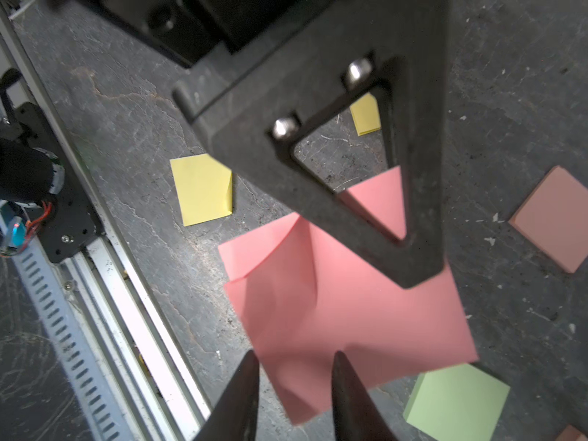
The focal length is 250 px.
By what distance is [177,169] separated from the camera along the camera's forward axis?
302 millimetres

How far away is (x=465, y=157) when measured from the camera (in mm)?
279

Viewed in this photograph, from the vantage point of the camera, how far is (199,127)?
62 millimetres

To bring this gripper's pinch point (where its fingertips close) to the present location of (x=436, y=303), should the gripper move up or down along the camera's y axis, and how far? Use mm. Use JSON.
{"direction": "up", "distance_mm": 23}

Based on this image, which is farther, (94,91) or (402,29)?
(94,91)

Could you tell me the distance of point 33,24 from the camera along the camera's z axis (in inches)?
13.80

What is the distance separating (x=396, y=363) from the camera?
95mm

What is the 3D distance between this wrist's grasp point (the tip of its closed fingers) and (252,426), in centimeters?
2.4

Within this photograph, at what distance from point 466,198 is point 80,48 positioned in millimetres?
524

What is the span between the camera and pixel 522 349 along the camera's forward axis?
0.255 metres

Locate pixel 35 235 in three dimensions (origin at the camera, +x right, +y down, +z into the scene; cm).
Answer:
(-32.0, 1.7, 31.1)

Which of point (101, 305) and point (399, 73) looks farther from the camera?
point (101, 305)

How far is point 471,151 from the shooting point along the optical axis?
10.98 inches

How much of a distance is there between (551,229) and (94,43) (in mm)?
596

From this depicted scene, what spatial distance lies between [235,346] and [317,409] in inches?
8.23

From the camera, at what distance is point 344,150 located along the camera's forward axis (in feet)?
0.960

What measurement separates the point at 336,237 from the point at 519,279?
0.299 metres

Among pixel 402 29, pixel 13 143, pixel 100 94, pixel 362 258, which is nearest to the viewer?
pixel 402 29

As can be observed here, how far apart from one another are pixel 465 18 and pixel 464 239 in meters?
0.248

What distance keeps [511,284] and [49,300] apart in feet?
1.749

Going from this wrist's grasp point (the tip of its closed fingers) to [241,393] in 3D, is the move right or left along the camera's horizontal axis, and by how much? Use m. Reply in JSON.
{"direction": "left", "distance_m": 0.017}

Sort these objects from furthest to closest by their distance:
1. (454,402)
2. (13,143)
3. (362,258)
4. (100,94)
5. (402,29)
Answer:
(100,94)
(13,143)
(454,402)
(362,258)
(402,29)

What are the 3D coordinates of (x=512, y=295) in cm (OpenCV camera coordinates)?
(23.5, 7.5, 26.0)

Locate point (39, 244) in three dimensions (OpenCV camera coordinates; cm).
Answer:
(-31.5, 2.8, 31.1)

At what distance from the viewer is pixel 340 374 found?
7.9cm

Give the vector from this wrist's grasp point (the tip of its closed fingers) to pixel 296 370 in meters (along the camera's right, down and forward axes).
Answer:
(-0.001, 0.004, 0.001)

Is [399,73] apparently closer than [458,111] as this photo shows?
Yes
